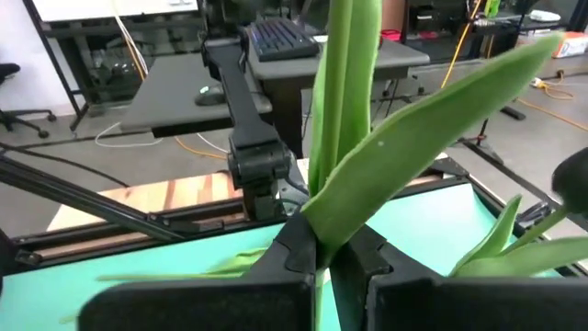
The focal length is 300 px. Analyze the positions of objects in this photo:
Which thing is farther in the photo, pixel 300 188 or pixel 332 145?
pixel 300 188

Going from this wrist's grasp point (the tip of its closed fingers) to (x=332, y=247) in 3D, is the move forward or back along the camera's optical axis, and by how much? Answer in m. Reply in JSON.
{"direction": "back", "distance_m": 0.020}

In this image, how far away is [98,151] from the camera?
2394 millimetres

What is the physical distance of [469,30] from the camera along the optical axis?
6.570ft

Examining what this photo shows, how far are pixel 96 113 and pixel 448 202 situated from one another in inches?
136.02

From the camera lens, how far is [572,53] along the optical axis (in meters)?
3.724

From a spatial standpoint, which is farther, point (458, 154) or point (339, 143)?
point (458, 154)

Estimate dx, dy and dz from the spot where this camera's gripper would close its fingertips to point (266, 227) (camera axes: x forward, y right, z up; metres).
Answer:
(0.360, -0.063, -0.078)

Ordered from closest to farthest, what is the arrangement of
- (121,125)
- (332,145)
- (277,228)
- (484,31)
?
1. (332,145)
2. (277,228)
3. (121,125)
4. (484,31)

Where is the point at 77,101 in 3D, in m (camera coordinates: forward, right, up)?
(3.022, -2.275, 0.656)

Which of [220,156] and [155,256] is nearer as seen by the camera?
[155,256]

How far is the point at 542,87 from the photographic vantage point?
3.106 m

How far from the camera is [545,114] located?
2607mm

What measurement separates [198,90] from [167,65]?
1.058ft

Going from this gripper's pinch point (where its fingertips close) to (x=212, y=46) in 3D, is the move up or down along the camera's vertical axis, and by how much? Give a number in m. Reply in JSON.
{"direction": "up", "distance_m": 0.219}

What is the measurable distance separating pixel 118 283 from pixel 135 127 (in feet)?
1.376

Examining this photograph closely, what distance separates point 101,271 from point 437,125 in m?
0.483

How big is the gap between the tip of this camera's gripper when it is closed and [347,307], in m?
0.037

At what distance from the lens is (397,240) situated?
1.451 feet

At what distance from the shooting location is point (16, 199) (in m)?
1.931

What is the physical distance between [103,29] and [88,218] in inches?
112.29

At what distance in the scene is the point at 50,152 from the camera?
7.959 feet

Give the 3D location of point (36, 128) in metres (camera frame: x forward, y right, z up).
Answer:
(2.752, -2.456, 0.350)

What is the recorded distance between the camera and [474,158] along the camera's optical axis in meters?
2.092

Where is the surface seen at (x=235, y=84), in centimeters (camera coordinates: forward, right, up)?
(45.2, -9.8, 12.4)

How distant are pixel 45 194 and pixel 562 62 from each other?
16.339ft

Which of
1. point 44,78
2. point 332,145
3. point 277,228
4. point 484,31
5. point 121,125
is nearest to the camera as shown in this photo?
point 332,145
